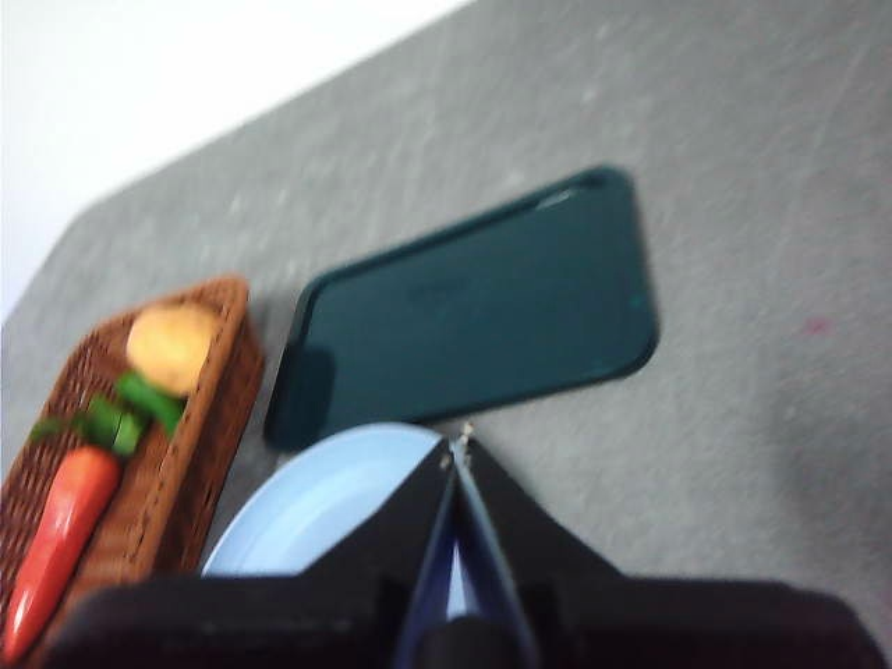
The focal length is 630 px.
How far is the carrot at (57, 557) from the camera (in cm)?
42.4
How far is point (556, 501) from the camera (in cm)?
30.1
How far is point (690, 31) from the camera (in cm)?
45.9
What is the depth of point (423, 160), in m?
0.541
